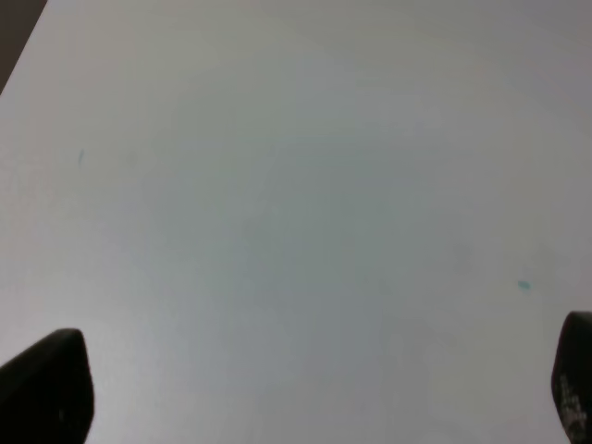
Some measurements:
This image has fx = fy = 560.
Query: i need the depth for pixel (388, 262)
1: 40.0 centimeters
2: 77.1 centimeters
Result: 1
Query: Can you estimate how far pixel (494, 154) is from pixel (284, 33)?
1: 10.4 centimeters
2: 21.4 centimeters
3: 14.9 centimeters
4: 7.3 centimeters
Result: 2
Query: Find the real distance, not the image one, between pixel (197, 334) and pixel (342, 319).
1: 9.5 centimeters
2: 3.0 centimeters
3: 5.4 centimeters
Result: 1
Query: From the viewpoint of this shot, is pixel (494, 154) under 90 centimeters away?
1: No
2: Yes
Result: 2
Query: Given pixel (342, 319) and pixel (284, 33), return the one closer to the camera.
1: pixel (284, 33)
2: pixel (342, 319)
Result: 2
